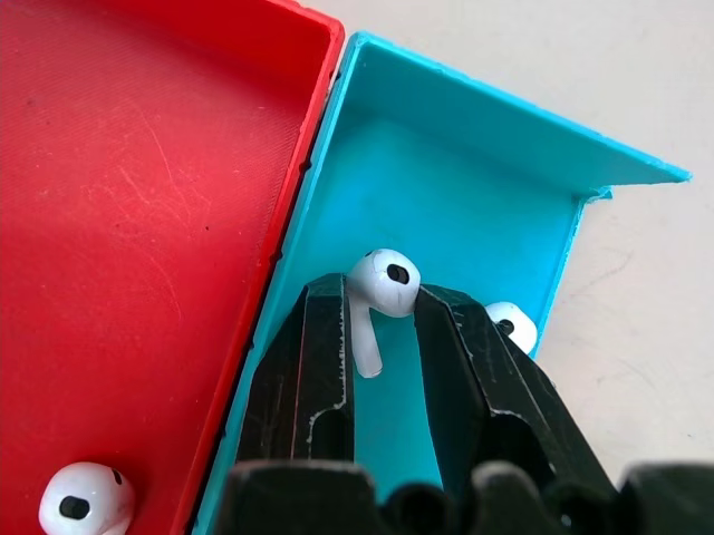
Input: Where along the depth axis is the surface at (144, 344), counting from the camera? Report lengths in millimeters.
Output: 104mm.
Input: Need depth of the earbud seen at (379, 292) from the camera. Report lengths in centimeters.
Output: 10.0cm.
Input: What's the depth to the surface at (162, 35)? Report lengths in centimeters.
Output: 10.0cm.
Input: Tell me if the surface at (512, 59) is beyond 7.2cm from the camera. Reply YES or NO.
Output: YES.
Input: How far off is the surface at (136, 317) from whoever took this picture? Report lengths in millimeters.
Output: 104mm.
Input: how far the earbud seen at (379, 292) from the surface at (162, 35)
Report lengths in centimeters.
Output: 7.7cm.
